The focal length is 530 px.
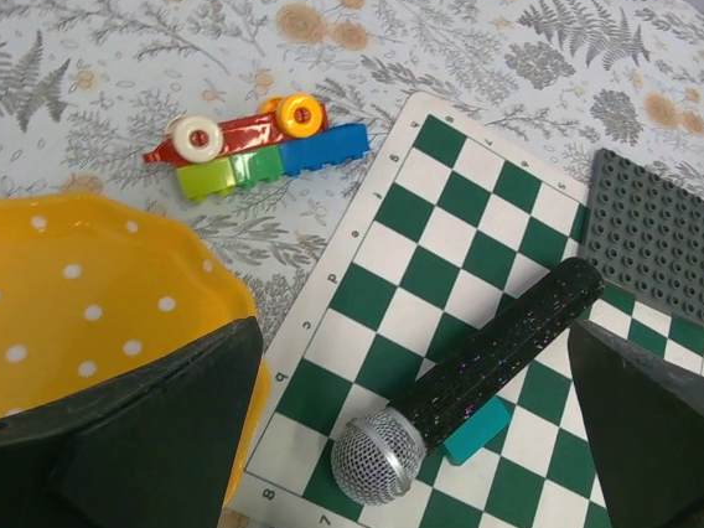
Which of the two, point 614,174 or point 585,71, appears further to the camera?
point 585,71

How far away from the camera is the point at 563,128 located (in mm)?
461

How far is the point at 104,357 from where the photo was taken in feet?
0.911

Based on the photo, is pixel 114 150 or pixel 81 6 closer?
pixel 114 150

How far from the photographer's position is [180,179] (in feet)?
1.097

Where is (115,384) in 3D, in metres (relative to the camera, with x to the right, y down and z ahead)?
(-0.042, 0.022, 0.102)

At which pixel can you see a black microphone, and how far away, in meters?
[486, 371], 0.326 meters

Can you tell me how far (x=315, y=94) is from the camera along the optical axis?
0.415m

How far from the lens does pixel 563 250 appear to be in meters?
0.414

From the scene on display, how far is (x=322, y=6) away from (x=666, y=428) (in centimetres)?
44.1

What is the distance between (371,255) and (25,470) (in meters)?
0.316

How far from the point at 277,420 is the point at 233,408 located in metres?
0.204

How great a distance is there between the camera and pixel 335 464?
0.296 metres

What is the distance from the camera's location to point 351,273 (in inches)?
14.55

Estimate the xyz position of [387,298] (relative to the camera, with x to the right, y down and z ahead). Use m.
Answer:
(0.026, 0.023, 0.369)

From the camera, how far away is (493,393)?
0.330 metres

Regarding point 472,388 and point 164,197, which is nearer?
point 472,388

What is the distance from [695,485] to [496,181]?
369 millimetres

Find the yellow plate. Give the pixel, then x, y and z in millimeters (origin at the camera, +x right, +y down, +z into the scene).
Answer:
(26, 309), at (-157, 22, 279)
